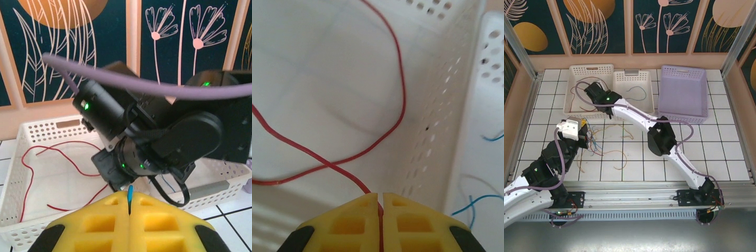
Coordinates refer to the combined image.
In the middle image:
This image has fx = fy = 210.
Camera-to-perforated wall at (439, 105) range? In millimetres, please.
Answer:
about 188mm
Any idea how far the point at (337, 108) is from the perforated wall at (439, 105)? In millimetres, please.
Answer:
about 99mm
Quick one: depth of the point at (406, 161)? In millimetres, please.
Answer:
about 202mm
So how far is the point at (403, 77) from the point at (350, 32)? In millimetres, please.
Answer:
about 83mm
